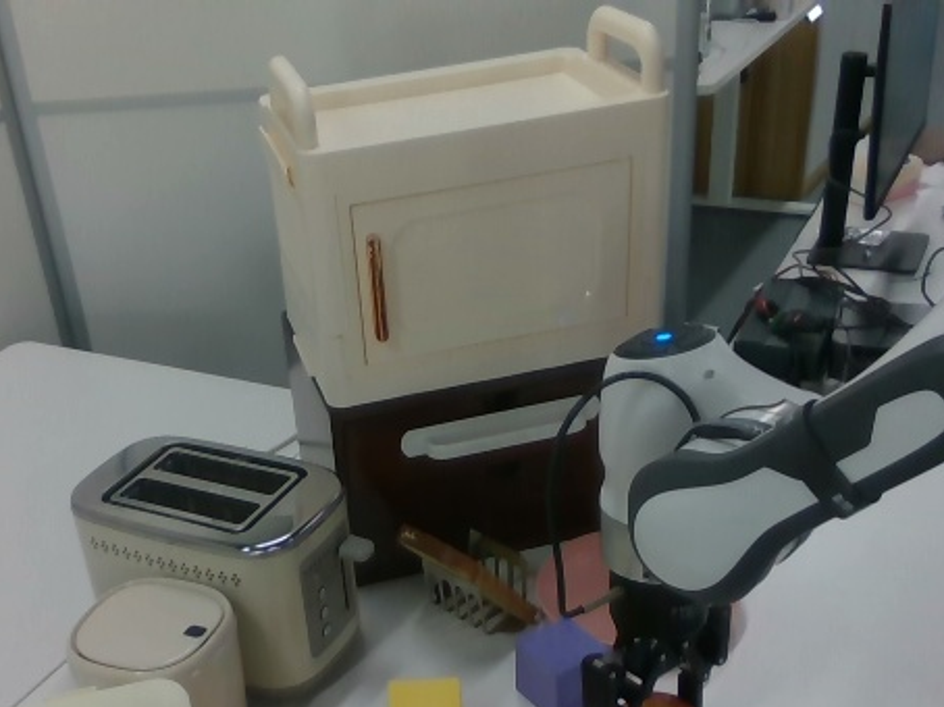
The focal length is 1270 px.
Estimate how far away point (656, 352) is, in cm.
84.6
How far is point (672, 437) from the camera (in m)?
0.861
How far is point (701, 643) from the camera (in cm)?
105.1
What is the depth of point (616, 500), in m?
0.911
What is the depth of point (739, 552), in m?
0.754
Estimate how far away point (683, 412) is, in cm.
85.3
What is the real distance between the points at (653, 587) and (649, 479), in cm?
17.2
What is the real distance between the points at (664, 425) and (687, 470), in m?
0.098
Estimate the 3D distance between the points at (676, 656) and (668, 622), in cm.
6.8
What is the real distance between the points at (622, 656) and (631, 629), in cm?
2.4
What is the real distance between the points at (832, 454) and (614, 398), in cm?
19.9
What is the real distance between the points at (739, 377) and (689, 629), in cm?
21.2
